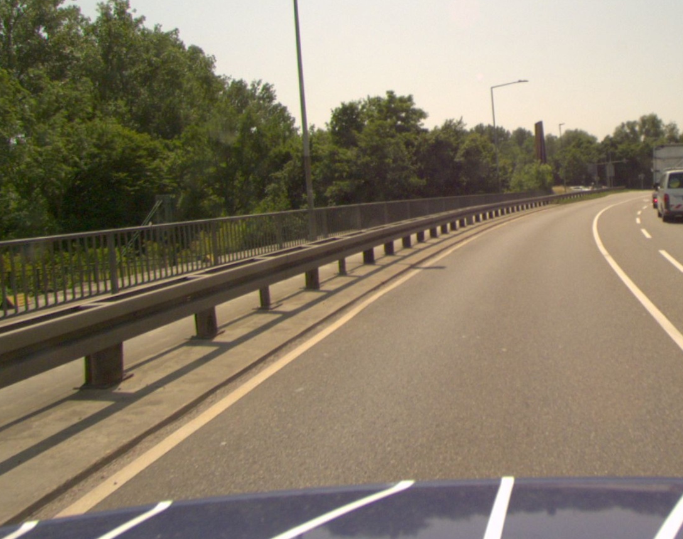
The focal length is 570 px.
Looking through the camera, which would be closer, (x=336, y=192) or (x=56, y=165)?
(x=336, y=192)

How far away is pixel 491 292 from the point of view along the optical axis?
868 cm

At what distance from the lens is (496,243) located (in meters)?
15.5

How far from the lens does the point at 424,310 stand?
7962 millimetres

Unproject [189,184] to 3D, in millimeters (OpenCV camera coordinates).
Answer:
(-11876, -7306, 53104)

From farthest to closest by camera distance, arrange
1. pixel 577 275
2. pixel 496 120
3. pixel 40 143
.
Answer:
pixel 40 143, pixel 496 120, pixel 577 275

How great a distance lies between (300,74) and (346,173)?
68.3 feet

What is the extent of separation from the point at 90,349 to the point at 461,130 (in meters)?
40.2

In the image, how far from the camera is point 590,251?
12.3m

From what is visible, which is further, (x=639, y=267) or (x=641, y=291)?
(x=639, y=267)

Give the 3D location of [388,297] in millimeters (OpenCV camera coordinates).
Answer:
(771, 429, 8898)

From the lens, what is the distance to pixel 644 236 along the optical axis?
1484 centimetres

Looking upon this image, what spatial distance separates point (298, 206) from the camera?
148 feet

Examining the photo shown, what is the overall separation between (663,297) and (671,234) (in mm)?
9277

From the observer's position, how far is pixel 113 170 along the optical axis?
5015cm

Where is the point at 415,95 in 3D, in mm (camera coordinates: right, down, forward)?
(5491, -12689, 41270)

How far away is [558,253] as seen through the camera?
12.5m

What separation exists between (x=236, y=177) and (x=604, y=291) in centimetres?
4501

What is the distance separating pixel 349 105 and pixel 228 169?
1221 centimetres

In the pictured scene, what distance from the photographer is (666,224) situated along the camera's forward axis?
58.4ft

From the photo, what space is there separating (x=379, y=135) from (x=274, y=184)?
491 inches

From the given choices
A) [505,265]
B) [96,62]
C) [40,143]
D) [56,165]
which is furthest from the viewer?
[96,62]

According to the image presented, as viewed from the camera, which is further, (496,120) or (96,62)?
(96,62)
